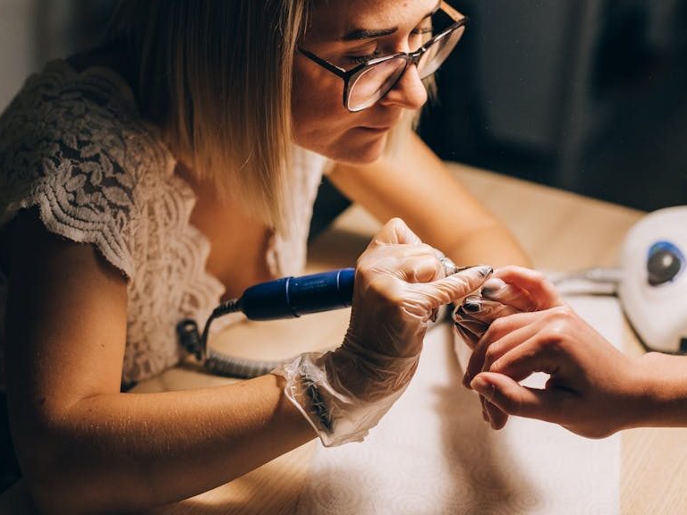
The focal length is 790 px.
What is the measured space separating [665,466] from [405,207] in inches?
20.1

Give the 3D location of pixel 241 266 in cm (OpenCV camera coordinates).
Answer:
(-14, 1, 111)

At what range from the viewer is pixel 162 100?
2.94ft

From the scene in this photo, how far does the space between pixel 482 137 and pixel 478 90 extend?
3.5 inches

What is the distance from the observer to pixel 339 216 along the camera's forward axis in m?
1.34

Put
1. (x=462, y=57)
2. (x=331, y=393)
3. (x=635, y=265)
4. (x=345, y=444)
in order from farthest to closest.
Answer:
(x=462, y=57), (x=635, y=265), (x=345, y=444), (x=331, y=393)

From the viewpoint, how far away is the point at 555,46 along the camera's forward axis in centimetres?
116

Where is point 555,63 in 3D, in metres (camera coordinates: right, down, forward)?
(0.32, -0.30, 1.20)

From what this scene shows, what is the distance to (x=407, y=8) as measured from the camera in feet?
2.65

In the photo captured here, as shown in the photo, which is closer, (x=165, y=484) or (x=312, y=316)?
(x=165, y=484)

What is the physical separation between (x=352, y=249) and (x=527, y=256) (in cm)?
28

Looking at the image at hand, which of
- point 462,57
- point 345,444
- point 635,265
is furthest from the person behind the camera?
point 462,57

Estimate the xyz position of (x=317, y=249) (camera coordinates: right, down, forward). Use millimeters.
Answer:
(-42, -12, 1267)

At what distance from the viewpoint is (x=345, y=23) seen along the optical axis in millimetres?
788

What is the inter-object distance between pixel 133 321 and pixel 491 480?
0.46 meters

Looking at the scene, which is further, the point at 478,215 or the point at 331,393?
the point at 478,215

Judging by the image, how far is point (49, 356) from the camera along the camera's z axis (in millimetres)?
759

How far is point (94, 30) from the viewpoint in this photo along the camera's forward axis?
4.70ft

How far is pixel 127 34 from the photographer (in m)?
0.91

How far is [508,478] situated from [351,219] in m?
0.61

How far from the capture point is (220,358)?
1.00 m

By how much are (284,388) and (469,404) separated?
262mm

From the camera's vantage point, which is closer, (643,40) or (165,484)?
(165,484)
